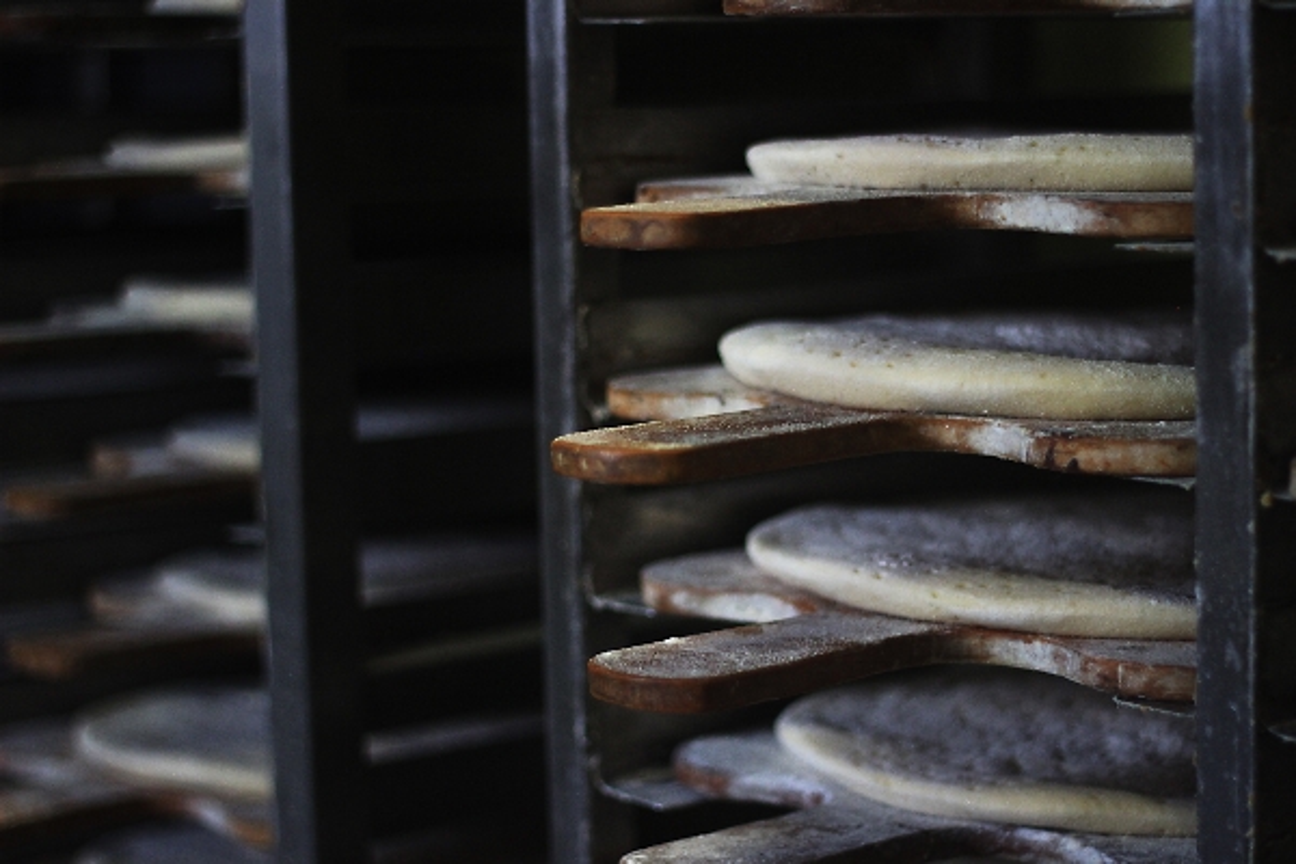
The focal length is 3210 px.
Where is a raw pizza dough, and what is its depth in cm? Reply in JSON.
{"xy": [979, 363], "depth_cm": 170.6}
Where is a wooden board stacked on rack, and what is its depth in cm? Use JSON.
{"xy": [837, 437], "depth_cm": 167.6}
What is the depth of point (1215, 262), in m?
1.534
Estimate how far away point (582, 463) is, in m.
1.619
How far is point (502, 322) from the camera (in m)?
2.337
